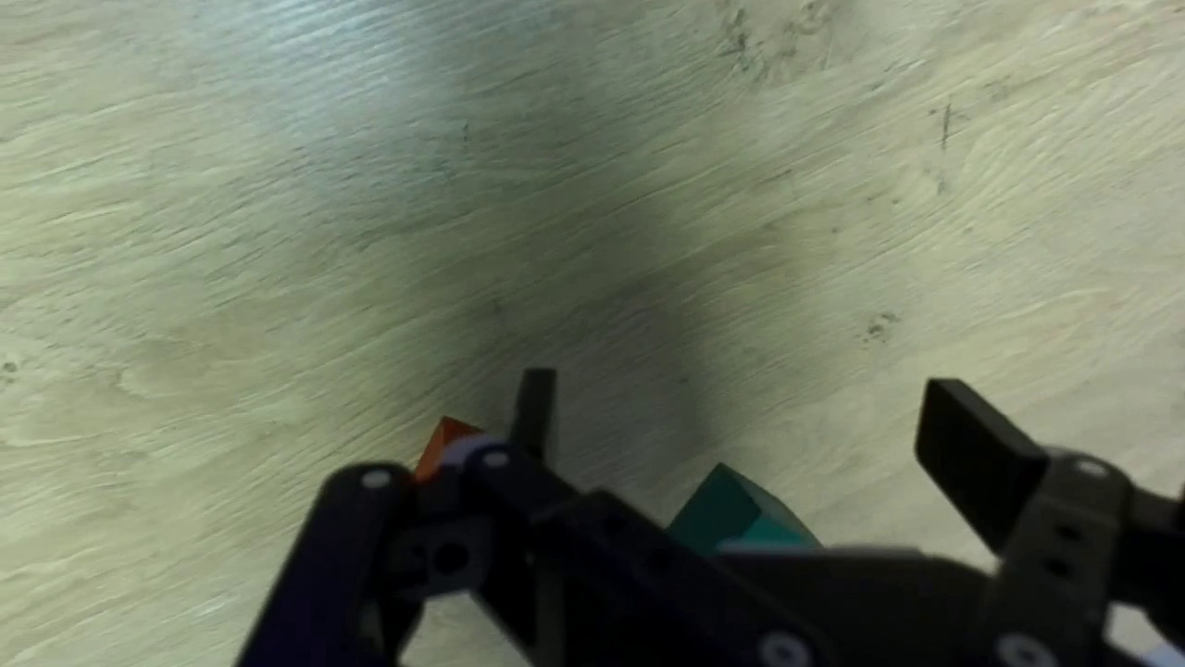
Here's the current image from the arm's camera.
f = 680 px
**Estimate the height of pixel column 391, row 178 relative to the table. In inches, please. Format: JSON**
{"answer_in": 0.0}

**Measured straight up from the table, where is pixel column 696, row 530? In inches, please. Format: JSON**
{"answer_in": 0.9}

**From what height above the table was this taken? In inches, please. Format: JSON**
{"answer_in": 11.8}

